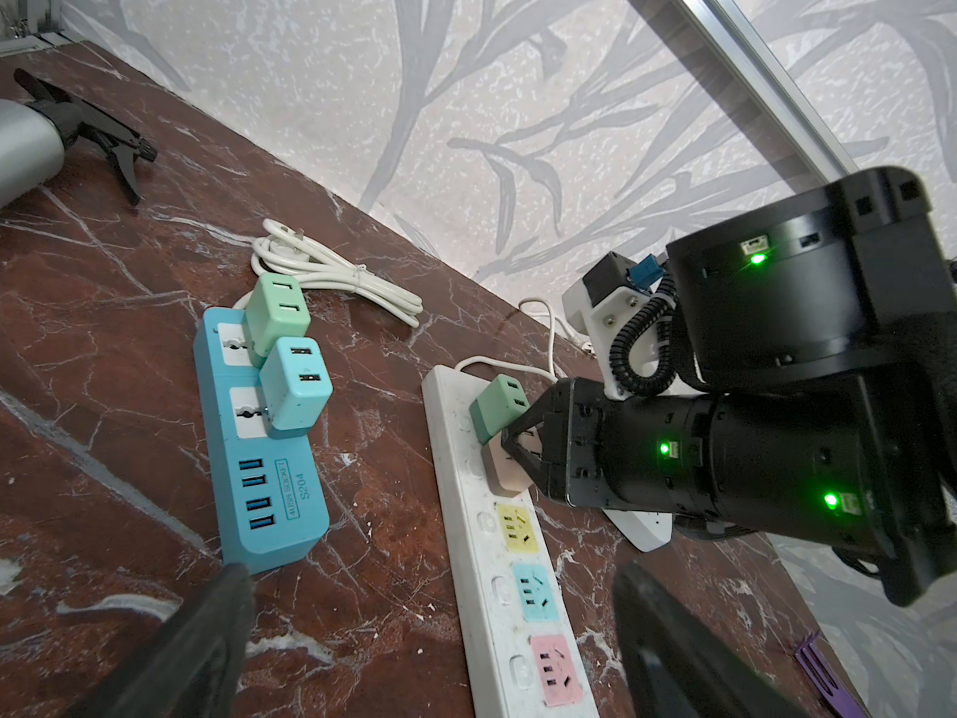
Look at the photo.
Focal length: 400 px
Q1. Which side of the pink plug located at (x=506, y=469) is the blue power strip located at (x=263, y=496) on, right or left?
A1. left

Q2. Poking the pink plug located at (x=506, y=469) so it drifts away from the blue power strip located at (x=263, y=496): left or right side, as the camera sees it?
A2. left

